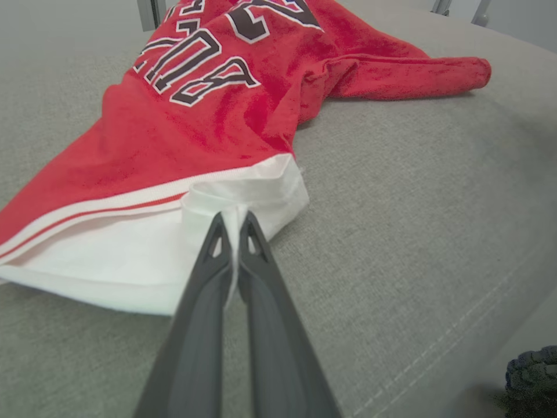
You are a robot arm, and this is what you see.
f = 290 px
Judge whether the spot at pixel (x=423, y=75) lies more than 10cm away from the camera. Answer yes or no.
yes
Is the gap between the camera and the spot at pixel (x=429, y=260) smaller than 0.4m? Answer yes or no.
yes
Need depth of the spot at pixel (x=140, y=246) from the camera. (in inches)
5.0in
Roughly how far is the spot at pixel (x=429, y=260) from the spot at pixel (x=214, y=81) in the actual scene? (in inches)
6.9in
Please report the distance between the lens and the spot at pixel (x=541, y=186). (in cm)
21.9cm
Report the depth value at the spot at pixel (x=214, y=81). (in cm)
19.5cm
